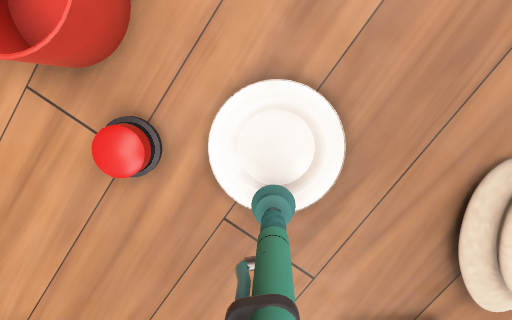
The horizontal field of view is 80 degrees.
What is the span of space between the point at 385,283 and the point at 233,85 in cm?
22.2

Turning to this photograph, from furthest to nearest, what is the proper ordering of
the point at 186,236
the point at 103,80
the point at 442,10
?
the point at 186,236
the point at 103,80
the point at 442,10

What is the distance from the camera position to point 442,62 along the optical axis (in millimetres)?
236

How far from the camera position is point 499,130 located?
245 millimetres

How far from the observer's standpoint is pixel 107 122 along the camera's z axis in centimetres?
26.1

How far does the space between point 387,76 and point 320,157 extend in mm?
82

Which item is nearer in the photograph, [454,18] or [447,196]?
[454,18]

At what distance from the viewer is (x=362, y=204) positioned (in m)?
0.27

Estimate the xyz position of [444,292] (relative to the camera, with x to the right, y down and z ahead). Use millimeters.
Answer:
(171, 120, 279)

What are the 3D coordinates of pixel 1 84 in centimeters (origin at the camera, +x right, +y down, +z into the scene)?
(-21.4, -6.3, 25.8)

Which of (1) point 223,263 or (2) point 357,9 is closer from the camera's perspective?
(2) point 357,9

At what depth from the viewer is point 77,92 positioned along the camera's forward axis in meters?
0.26

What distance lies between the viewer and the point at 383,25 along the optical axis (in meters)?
0.23

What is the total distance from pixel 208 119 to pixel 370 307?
0.744 ft

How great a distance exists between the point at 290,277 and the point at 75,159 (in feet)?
0.74

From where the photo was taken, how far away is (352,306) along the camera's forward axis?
0.29m

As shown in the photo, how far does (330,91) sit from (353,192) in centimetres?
8.7

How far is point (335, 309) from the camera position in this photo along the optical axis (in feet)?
0.95

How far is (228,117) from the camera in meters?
0.24

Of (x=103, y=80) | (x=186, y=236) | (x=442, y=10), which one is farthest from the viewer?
(x=186, y=236)

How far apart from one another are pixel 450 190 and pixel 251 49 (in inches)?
7.94

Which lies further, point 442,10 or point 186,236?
point 186,236

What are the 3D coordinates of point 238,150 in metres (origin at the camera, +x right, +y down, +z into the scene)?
(-0.014, -0.008, 0.255)
